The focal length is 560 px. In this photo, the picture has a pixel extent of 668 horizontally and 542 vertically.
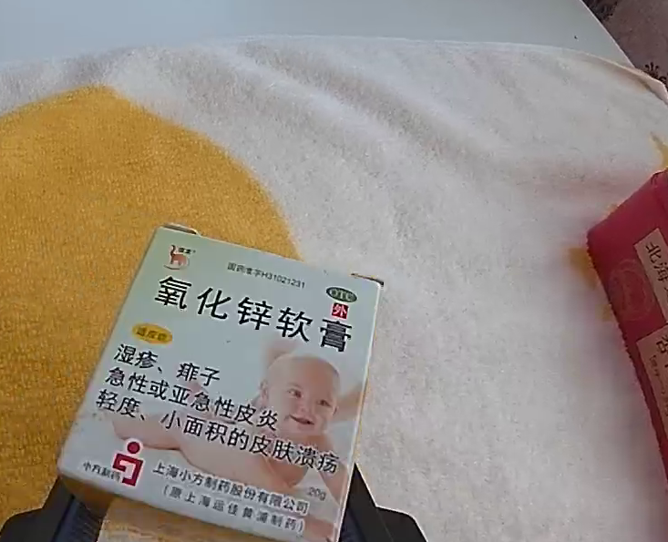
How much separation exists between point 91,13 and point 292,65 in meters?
0.103

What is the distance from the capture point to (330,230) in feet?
0.700

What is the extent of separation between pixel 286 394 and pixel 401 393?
0.363ft

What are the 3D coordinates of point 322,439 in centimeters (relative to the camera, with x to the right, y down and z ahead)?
(-0.1, 2.7, 8.7)

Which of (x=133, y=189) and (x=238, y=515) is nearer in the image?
(x=238, y=515)

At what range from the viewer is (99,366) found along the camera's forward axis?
8.4 centimetres

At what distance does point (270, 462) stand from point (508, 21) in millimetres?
353

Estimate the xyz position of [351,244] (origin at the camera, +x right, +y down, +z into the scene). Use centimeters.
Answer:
(0.7, -1.0, 21.4)

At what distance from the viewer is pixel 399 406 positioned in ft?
0.624

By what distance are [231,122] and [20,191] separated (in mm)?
90

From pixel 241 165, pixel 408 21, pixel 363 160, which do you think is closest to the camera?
pixel 241 165

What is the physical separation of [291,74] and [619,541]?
0.249 meters

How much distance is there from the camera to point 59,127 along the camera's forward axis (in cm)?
19.3

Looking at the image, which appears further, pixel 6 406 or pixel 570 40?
pixel 570 40

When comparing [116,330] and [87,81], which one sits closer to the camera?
[116,330]

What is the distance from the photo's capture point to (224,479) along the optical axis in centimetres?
8.0

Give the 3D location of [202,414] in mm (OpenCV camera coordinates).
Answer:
(-20, 23, 84)

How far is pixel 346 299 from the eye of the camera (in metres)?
0.100

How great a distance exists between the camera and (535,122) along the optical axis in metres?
0.288

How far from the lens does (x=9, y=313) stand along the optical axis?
0.524 feet

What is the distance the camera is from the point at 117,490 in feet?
0.246

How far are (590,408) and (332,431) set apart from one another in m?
0.174

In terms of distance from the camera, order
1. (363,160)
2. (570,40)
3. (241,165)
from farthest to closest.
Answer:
(570,40)
(363,160)
(241,165)
